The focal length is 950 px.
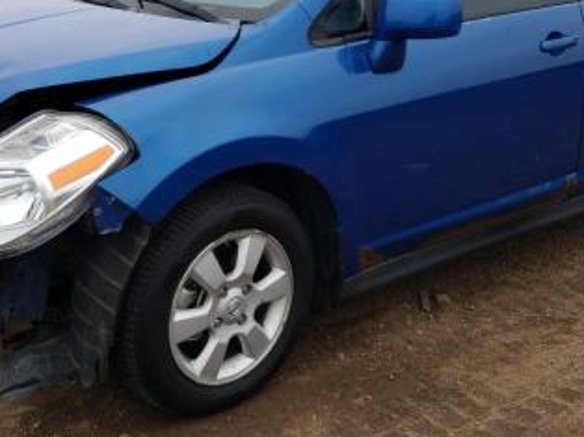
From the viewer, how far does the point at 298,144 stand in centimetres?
295

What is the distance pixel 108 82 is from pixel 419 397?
1.49 m

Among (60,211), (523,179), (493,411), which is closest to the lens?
(60,211)

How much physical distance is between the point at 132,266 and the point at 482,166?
4.88 ft

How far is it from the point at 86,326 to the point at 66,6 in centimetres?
122

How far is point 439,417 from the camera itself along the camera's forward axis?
124 inches

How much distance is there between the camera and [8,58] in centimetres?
271

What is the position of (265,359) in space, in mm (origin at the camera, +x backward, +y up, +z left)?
(-3160, -461, 89)

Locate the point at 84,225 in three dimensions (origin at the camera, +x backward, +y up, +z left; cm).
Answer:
(-267, -2, 58)

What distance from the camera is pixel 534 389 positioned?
3.36 m

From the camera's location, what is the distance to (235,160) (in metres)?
2.80

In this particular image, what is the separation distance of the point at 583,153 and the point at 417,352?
117cm

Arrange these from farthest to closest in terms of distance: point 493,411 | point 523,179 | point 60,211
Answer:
point 523,179
point 493,411
point 60,211

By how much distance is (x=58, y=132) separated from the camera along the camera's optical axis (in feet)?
8.60

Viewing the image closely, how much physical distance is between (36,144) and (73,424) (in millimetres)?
972

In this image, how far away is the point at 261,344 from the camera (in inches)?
123

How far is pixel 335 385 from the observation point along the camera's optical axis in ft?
10.9

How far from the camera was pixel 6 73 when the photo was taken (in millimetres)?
2629

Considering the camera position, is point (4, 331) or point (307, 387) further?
point (307, 387)

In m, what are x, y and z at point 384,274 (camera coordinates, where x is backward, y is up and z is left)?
(-3.40, -0.20, -0.33)

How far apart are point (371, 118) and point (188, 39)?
26.3 inches

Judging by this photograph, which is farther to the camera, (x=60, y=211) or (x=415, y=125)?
(x=415, y=125)

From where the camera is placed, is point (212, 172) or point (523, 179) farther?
point (523, 179)
